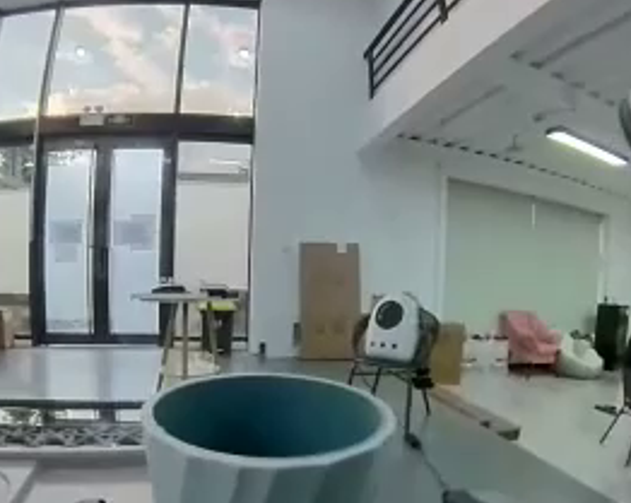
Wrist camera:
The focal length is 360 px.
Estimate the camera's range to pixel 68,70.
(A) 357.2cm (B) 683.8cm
(A) 357.2cm
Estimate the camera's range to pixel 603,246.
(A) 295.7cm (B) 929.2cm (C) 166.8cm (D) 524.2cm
(D) 524.2cm
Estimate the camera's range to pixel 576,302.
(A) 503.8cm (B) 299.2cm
(A) 503.8cm
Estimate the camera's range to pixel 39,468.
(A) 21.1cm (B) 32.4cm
(A) 21.1cm
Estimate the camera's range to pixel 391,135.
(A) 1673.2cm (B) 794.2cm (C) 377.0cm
(C) 377.0cm
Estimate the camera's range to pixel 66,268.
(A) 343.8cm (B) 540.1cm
(A) 343.8cm
